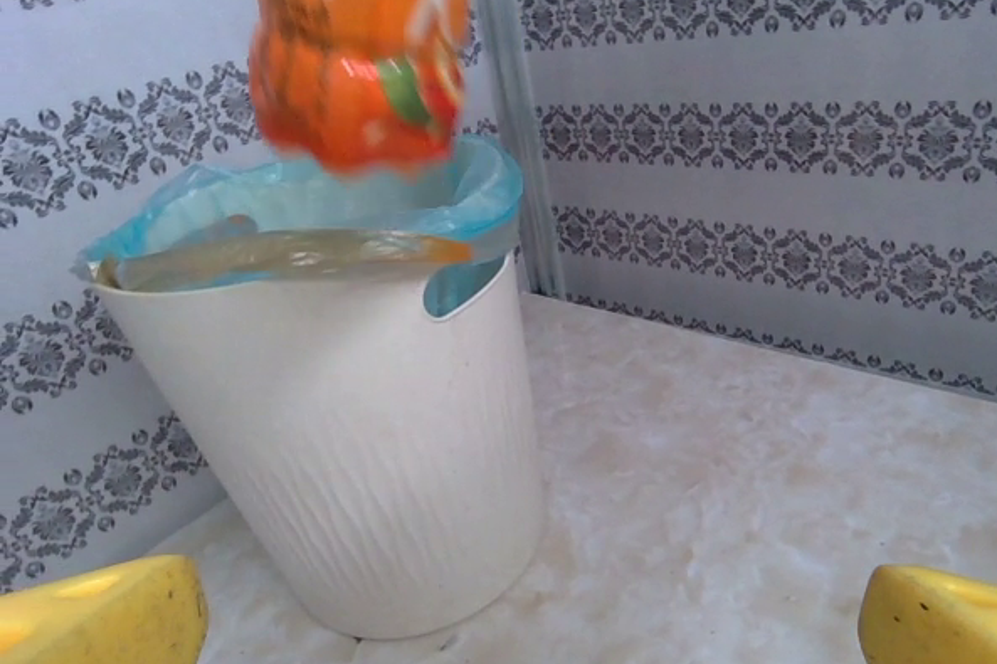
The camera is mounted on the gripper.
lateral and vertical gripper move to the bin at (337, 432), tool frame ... Left 0.108 m and down 0.129 m.
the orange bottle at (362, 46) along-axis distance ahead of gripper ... 0.119 m.
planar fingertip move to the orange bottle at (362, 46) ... Left 0.044 m and up 0.069 m.
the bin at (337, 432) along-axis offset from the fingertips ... 0.241 m.
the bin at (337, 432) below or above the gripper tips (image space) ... Above.
